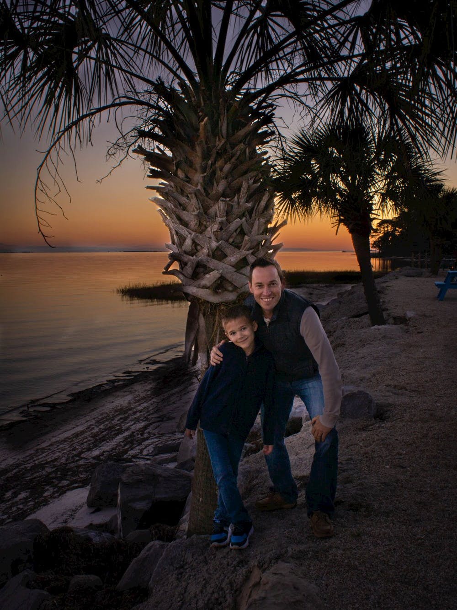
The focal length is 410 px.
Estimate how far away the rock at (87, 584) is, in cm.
313.7
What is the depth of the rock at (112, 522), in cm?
474.6
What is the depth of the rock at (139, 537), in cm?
400.4
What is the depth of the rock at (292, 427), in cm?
559.0
